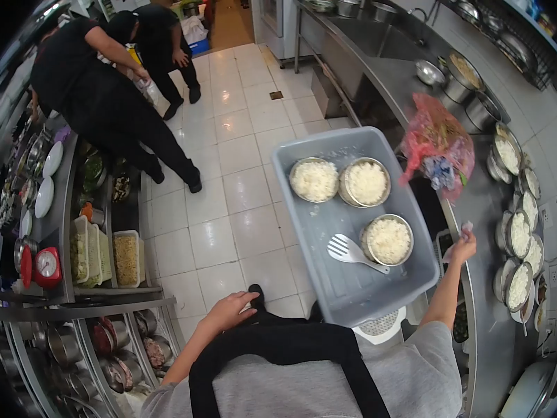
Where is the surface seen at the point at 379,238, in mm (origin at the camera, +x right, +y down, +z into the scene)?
(324, 92, 627)

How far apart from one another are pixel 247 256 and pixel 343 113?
1.247m

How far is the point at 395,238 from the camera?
62.0 cm

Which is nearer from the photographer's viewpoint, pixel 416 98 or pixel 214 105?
pixel 416 98

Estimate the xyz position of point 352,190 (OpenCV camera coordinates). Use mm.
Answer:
(247, -62, 689)

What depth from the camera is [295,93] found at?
1.682m

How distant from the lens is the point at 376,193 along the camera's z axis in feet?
2.245

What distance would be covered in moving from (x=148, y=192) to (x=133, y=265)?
58.6 cm

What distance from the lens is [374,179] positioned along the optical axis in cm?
67.7

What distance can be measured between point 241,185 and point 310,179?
778 mm

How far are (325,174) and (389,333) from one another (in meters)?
0.759

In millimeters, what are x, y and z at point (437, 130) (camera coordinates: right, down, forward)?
(482, -248, 490)

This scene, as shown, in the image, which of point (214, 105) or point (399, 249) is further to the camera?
point (214, 105)

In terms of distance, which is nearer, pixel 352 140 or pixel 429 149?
pixel 429 149

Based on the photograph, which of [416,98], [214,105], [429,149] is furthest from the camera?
[214,105]

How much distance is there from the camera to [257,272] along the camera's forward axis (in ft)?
4.156

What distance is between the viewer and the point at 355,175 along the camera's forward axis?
69.2 centimetres

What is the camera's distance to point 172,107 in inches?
62.32

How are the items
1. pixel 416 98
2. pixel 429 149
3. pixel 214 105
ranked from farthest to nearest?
pixel 214 105
pixel 416 98
pixel 429 149

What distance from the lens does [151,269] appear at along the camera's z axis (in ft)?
3.955

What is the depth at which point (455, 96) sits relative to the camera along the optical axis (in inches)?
26.10

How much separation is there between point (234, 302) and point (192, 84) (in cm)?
193.6

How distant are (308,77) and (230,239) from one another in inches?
61.26
